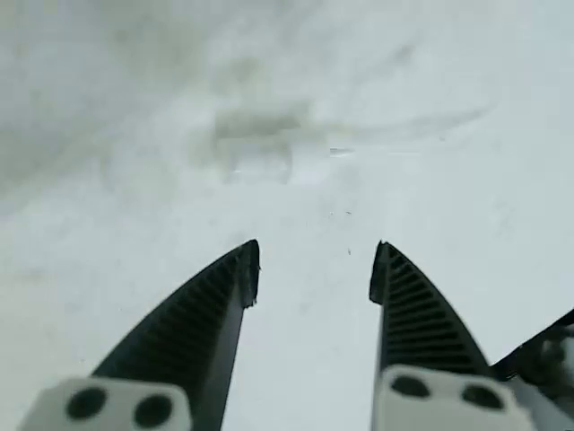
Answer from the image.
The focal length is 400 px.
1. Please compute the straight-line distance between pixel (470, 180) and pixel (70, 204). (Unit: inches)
Roughly 8.7in.
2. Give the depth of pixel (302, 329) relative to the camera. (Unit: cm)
Roughly 25.5cm.
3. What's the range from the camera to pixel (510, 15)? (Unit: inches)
Roughly 8.1in.
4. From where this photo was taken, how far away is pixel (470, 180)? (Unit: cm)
Roughly 25.3cm.
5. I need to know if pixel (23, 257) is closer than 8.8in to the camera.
Yes.
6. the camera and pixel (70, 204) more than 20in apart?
No.
